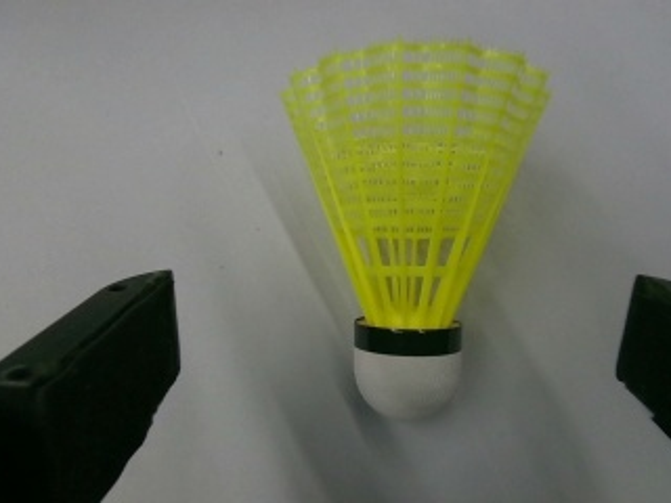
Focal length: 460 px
Locate the ungrasped shuttlecock and estimate the distance from the camera (cm). Write 'none' for anything that's not in the picture. x=414, y=237, 9.9 cm
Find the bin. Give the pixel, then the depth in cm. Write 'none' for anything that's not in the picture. none
